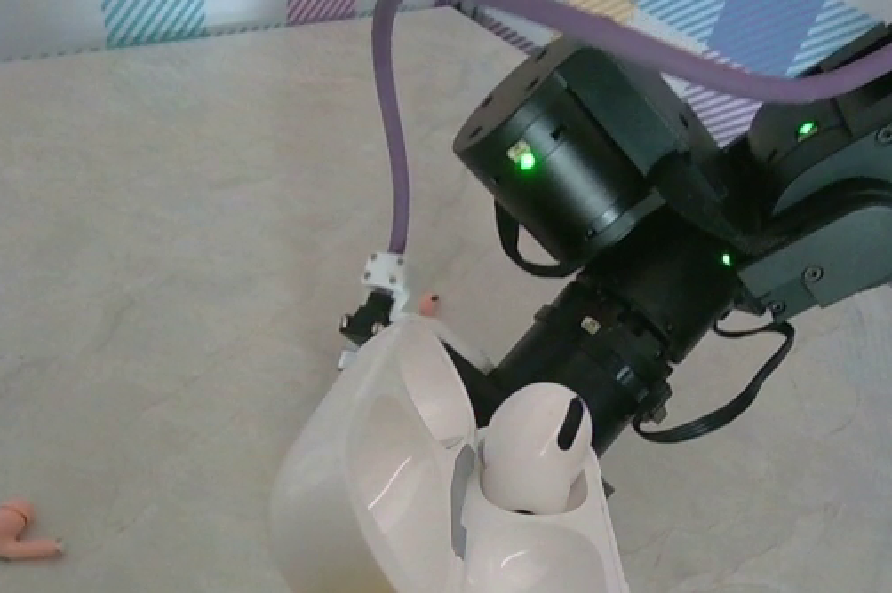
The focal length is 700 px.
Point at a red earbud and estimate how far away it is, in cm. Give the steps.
Pixel: (13, 528)
Edges: (15, 503), (15, 560)
Apparent span = 560 - 503 = 57 px
Physical span ≈ 2.2 cm
Depth = focal length × physical span / apparent span = 700 × 2.2 / 57 = 27.0 cm
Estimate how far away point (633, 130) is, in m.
0.228
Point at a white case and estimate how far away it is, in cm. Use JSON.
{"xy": [532, 581], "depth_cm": 7.7}
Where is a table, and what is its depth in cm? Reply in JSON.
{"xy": [176, 277], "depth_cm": 39.2}
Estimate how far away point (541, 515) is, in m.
0.087
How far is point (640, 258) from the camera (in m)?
0.262
